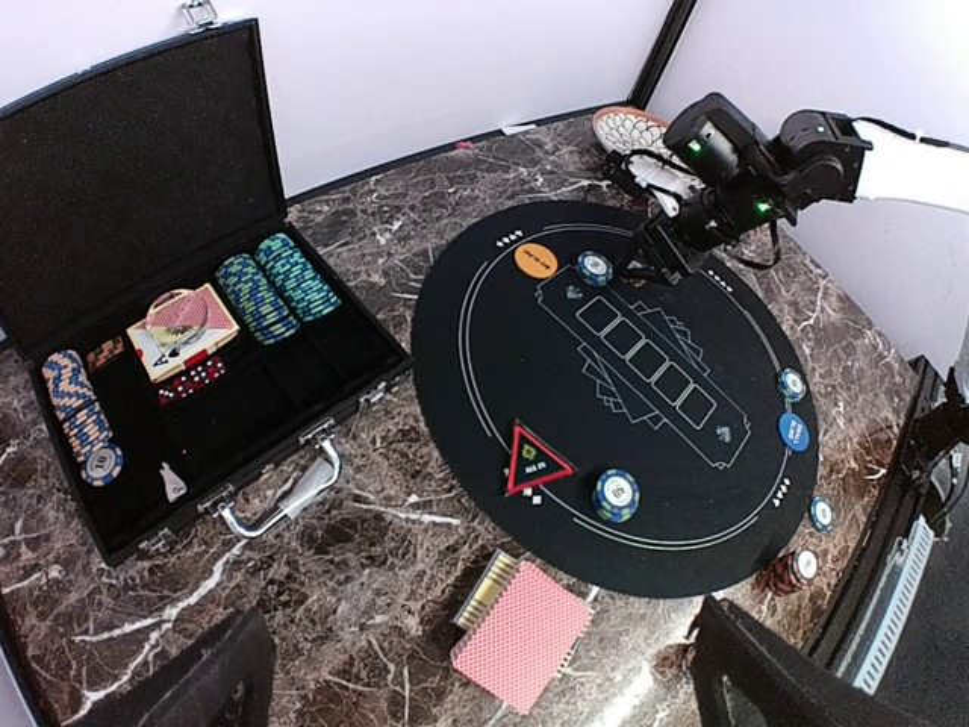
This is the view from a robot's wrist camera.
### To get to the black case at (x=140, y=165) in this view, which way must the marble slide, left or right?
left

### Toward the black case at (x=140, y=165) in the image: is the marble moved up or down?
up

